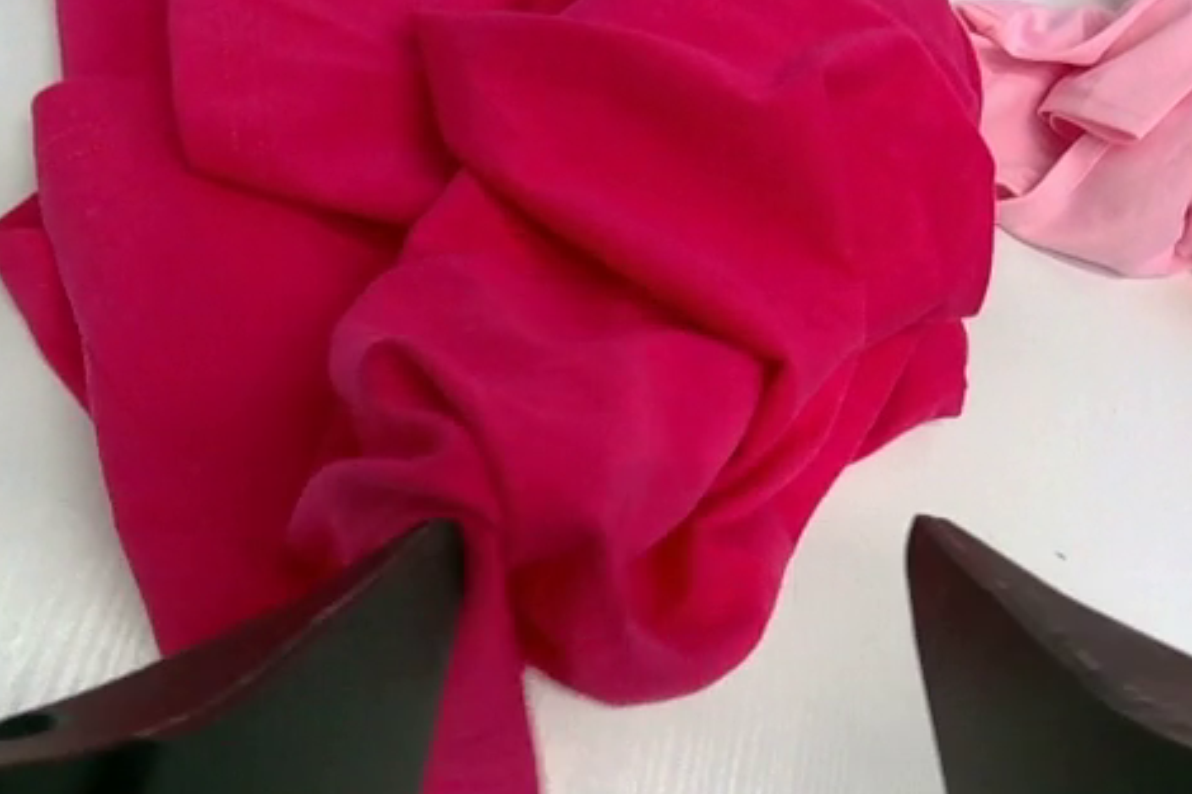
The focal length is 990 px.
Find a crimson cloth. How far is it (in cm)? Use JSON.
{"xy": [498, 219], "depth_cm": 25.9}
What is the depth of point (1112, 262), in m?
0.447
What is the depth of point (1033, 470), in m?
0.398
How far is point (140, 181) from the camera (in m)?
0.254
